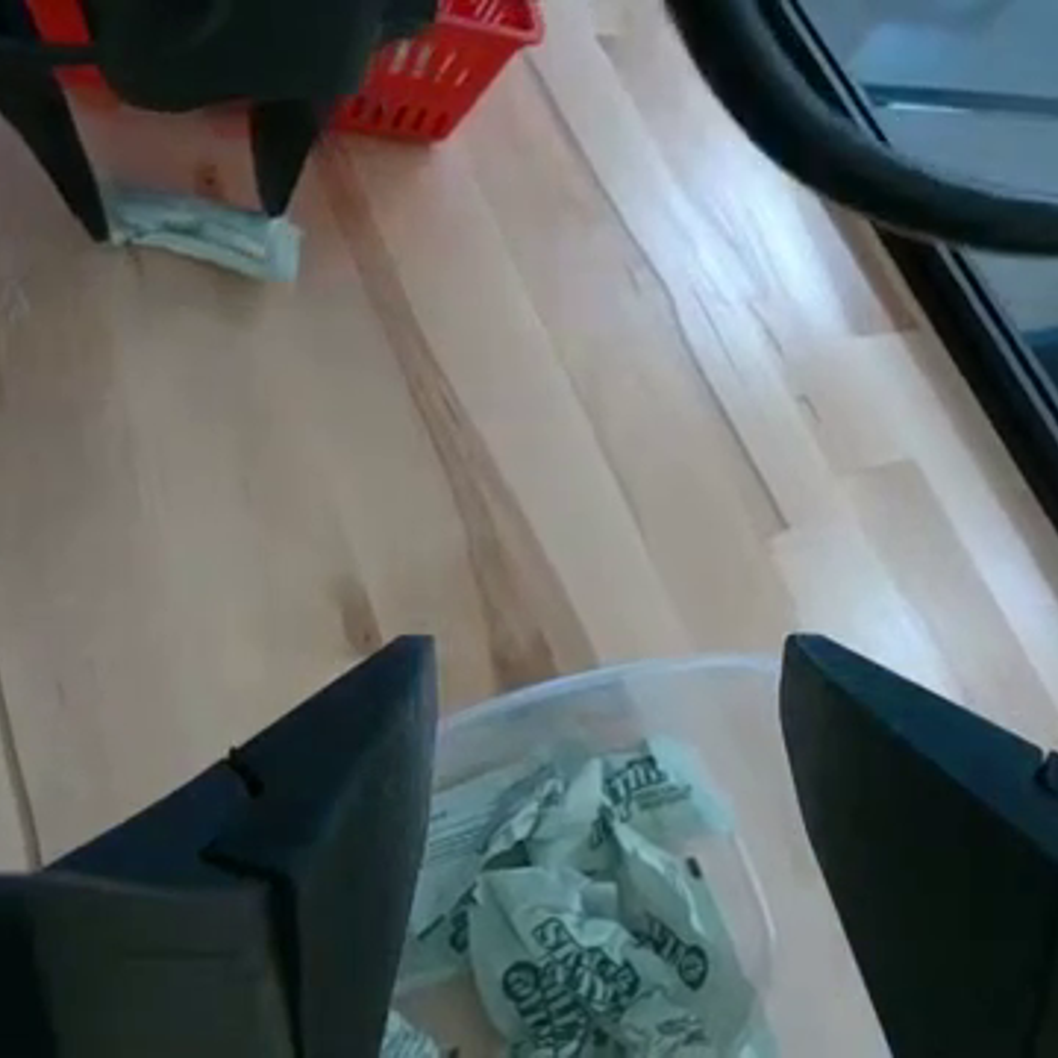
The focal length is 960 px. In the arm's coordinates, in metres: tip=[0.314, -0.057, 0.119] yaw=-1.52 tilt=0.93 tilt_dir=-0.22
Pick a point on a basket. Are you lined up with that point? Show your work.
Basket: at (433, 72)
Where the gripper would land if lowered vertically: (393, 880)
Gap right in the image: about -0.014 m (measured parallel to the ground, though from here the point appears right of the landing spot)
Gap up in the image: about 0.229 m
Image right, in the arm's axes = (cos(yaw), sin(yaw)) = (cos(-1.52), sin(-1.52)) = (0.051, -0.999)
Image up, in the arm's axes = (-sin(yaw), cos(yaw)) = (0.999, 0.051)
Move = gap right * image right + gap up * image up = -0.014 * (0.051, -0.999) + 0.229 * (0.999, 0.051) = (0.228, 0.026) m
New position = tip + move = (0.314, -0.057) + (0.228, 0.026) = (0.542, -0.031) m
Distance to move = sqrt(0.228^2 + 0.026^2) = 0.229 m
Lined up (within 0.02 m)? 0.229 >= 0.02, so no
